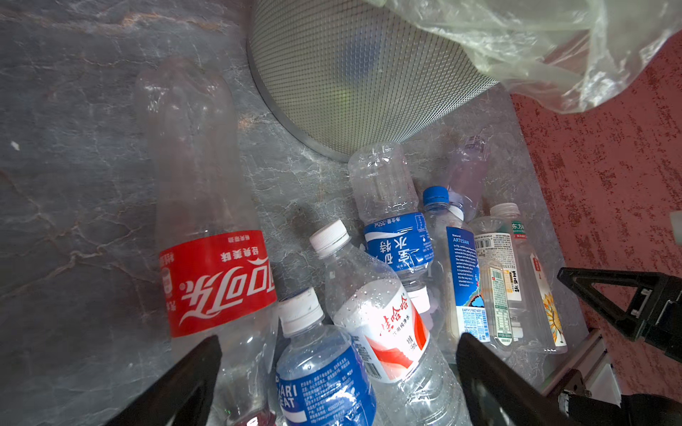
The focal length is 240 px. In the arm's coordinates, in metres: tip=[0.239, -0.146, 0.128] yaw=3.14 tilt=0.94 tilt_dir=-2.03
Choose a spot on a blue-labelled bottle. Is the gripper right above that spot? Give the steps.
Blue-labelled bottle: at (325, 392)
Going straight down, the gripper lands at: (274, 332)
Error right in the image: about 0.029 m
Error up in the image: about -0.032 m
Image right, in the arm's axes = (cos(yaw), sin(yaw)) = (cos(3.14), sin(3.14)) = (-1.000, 0.002)
Image up, in the arm's axes = (-sin(yaw), cos(yaw)) = (-0.002, -1.000)
Move = error right * image right + error up * image up = 0.029 * (-1.000, 0.002) + (-0.032) * (-0.002, -1.000) = (-0.029, 0.032) m
New position = tip + move = (0.239, -0.146) + (-0.029, 0.032) = (0.210, -0.114) m
Distance to move = sqrt((-0.029)^2 + 0.032^2) = 0.043 m
Lined up (within 0.02 m)? 0.043 >= 0.02, so no
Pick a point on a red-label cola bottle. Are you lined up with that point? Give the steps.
Red-label cola bottle: at (214, 261)
Going straight down, the gripper lands at: (274, 332)
Error right in the image: about -0.042 m
Error up in the image: about 0.037 m
Image right, in the arm's axes = (cos(yaw), sin(yaw)) = (cos(3.14), sin(3.14)) = (-1.000, 0.002)
Image up, in the arm's axes = (-sin(yaw), cos(yaw)) = (-0.002, -1.000)
Move = error right * image right + error up * image up = -0.042 * (-1.000, 0.002) + 0.037 * (-0.002, -1.000) = (0.042, -0.037) m
New position = tip + move = (0.239, -0.146) + (0.042, -0.037) = (0.281, -0.183) m
Distance to move = sqrt(0.042^2 + (-0.037)^2) = 0.056 m
Lined up (within 0.02 m)? 0.056 >= 0.02, so no
